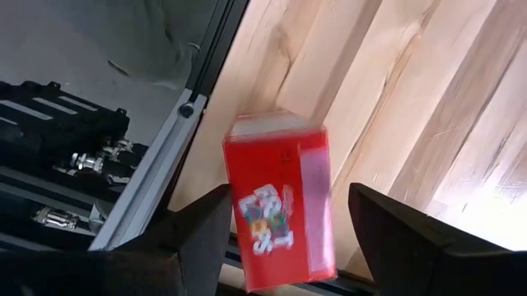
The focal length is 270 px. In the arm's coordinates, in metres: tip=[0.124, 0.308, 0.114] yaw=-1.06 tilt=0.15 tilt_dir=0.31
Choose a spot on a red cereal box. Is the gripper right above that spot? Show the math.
Red cereal box: pixel (282, 201)
Going straight down, the gripper lands at: (293, 193)
Error right in the image: about -0.004 m
Error up in the image: about -0.003 m
Image right, in the arm's axes = (cos(yaw), sin(yaw)) = (cos(-1.06), sin(-1.06)) = (0.489, -0.872)
Image up, in the arm's axes = (-sin(yaw), cos(yaw)) = (0.872, 0.489)
Move = error right * image right + error up * image up = -0.004 * (0.489, -0.872) + (-0.003) * (0.872, 0.489) = (-0.005, 0.002) m
New position = tip + move = (0.124, 0.308) + (-0.005, 0.002) = (0.119, 0.310) m
Length of the move = sqrt((-0.005)^2 + 0.002^2) = 0.005 m
Lined up (within 0.02 m)? 0.005 < 0.02, so yes
